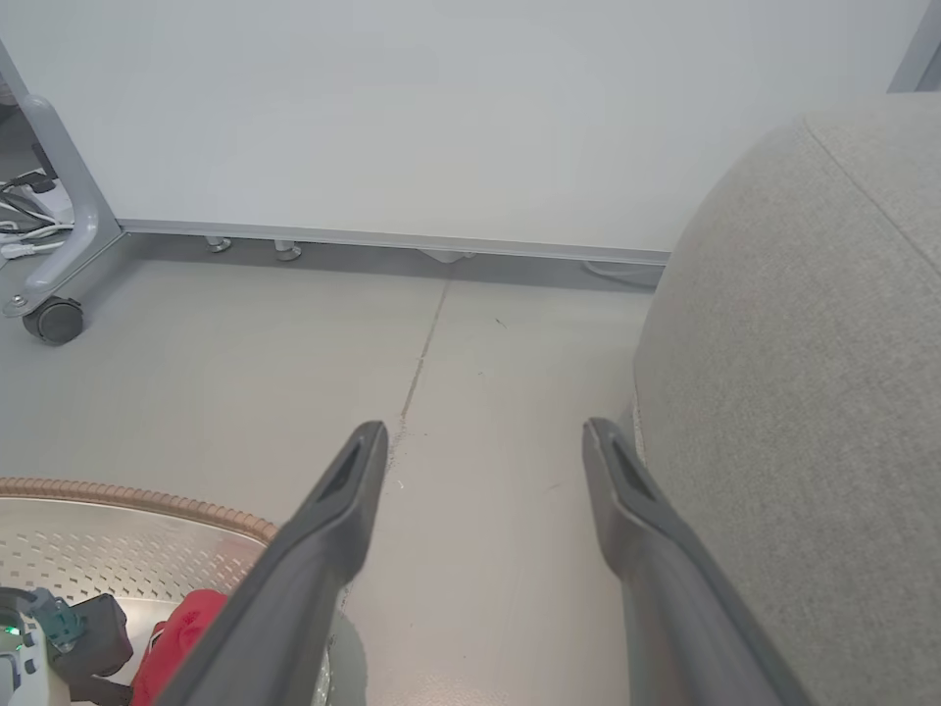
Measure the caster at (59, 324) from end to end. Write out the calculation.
Actual size ≈ 5.5 cm
Edge pixels: (43, 303), (71, 341)
Size in pixels = √((71 − 43)² + (341 − 303)²) = 47 px
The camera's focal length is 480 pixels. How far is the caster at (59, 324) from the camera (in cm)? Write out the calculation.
Distance = focal length × actual size ÷ size in pixels = 480 × 5.5 ÷ 47 = 56.2 cm
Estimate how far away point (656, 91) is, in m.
0.49
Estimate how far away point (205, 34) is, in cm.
48.7
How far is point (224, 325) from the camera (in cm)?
62.6
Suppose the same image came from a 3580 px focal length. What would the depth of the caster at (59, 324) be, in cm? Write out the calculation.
Distance = focal length × actual size ÷ size in pixels = 3580 × 5.5 ÷ 47 = 418.9 cm
